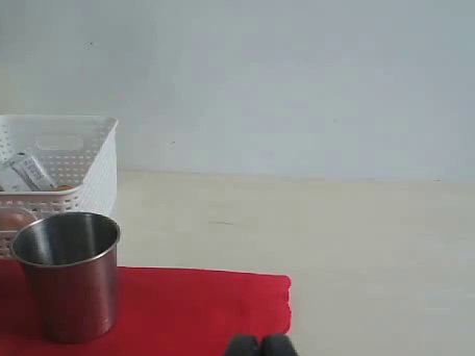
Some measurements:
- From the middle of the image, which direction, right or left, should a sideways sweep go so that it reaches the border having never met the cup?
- Right.
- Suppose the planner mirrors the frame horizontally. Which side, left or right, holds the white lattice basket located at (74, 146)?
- Right.
